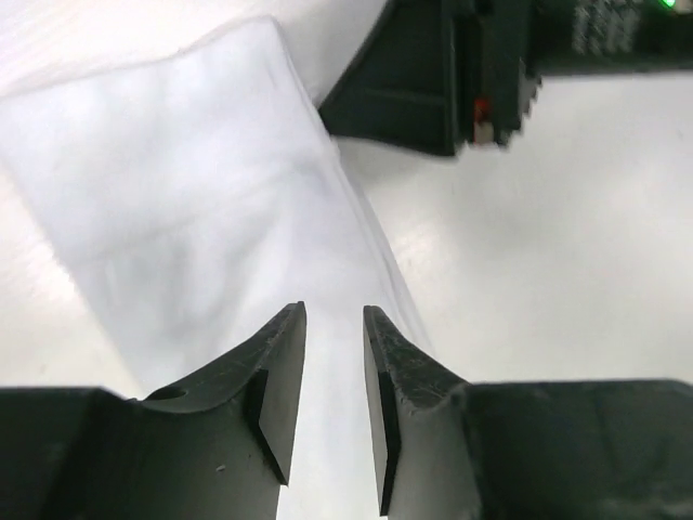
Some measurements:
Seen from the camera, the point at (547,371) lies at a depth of 30.6 cm.
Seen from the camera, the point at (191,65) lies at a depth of 21.8 cm.
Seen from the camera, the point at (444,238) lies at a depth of 26.8 cm.
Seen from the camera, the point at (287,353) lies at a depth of 9.7 cm.
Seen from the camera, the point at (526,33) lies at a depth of 14.5 cm.
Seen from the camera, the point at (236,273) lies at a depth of 24.5 cm.
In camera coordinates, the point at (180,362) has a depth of 24.8 cm.
